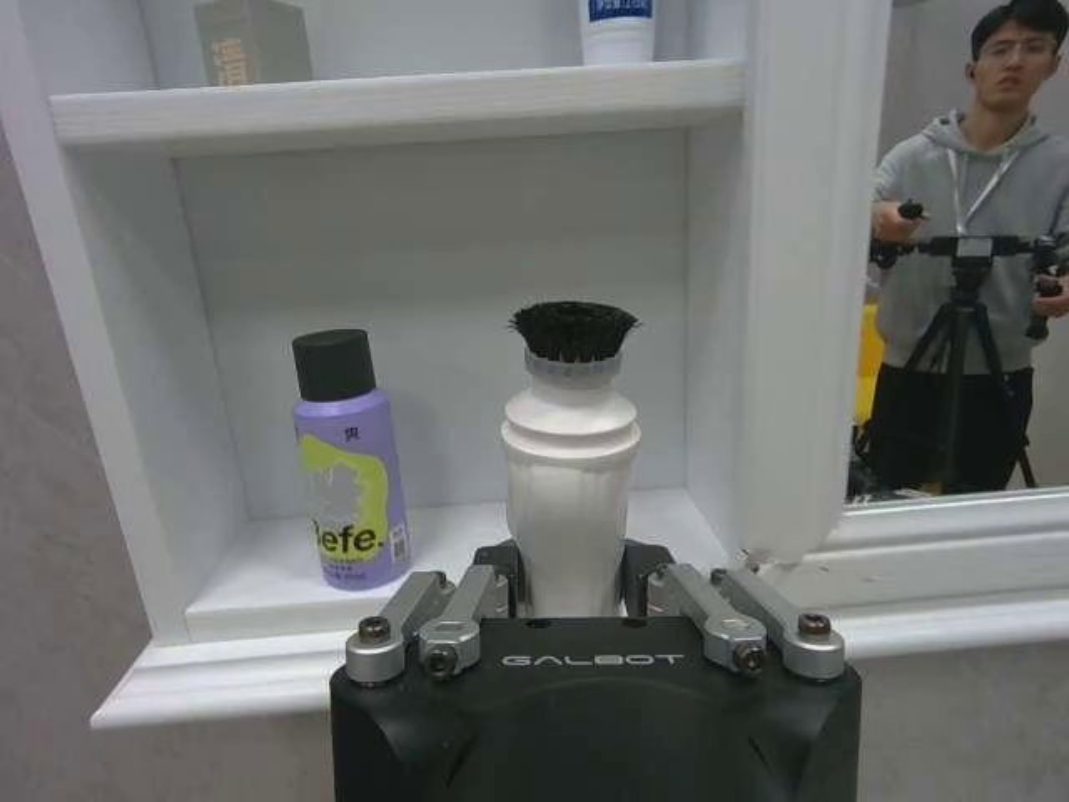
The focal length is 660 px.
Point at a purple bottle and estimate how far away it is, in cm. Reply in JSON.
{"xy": [343, 421], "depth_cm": 29.5}
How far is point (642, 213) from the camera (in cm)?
36.3
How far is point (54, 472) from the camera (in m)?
0.390
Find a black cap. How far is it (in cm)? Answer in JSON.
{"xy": [336, 371], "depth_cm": 29.6}
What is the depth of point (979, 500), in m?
0.303
